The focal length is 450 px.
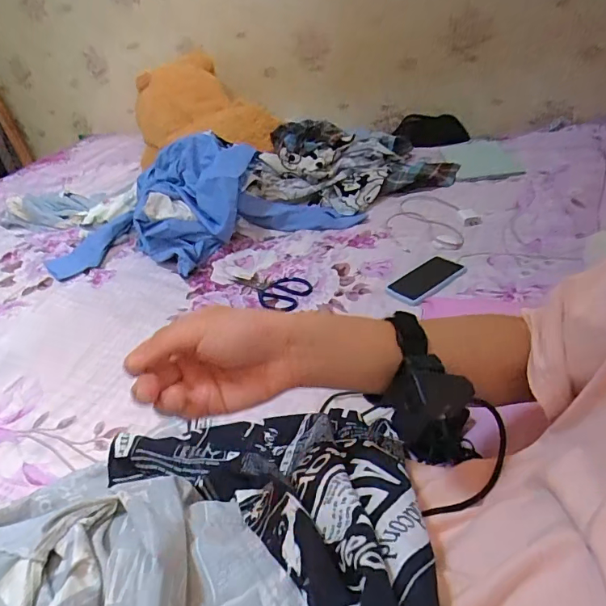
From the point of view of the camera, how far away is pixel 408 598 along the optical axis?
0.716 ft

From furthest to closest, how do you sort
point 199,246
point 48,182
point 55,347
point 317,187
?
point 48,182 > point 317,187 > point 199,246 > point 55,347

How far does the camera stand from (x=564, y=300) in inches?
14.49

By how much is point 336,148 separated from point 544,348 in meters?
1.046

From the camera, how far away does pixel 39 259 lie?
1.135 meters

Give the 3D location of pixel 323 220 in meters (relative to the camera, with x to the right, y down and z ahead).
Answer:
(0.052, -0.210, 1.143)

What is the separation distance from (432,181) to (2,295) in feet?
3.663

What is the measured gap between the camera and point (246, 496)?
1.418 ft

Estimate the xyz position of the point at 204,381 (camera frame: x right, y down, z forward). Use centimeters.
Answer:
(-7.3, 5.8, 33.6)

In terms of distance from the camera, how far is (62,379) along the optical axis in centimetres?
80.6

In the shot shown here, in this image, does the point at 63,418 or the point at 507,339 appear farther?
the point at 63,418

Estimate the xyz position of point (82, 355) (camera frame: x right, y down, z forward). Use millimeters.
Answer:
(-421, 101, 863)

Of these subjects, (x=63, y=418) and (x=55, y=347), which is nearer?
(x=63, y=418)

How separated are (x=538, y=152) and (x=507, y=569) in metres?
1.309

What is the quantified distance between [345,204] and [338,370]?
92.0 cm

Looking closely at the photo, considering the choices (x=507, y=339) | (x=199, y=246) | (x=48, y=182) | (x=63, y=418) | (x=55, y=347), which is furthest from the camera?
(x=48, y=182)

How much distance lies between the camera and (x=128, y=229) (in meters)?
1.195

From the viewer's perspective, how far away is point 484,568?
0.276 m

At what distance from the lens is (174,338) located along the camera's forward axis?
31.3 centimetres

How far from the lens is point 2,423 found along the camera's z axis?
71.5 cm

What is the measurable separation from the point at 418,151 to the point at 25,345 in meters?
1.230

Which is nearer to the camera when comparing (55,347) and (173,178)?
(55,347)
